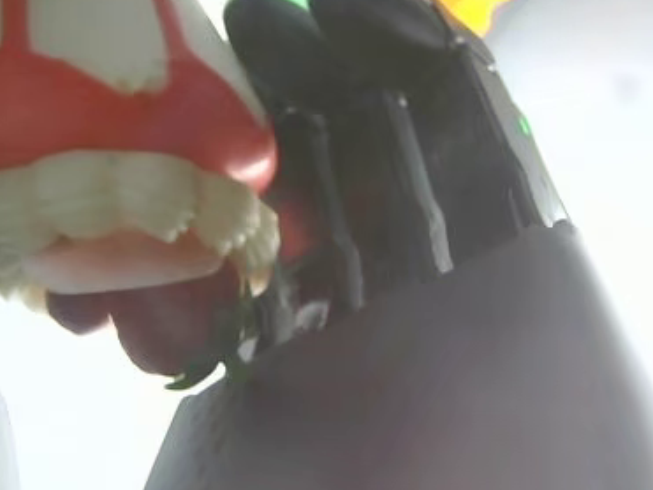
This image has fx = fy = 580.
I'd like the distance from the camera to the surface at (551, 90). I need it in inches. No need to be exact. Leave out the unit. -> 10
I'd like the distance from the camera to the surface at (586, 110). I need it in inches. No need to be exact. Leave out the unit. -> 10
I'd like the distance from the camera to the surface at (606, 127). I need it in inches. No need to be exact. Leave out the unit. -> 10
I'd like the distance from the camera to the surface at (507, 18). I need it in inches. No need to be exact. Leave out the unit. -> 11
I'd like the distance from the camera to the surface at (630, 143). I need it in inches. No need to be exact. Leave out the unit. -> 9
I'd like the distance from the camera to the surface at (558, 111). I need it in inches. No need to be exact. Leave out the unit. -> 10
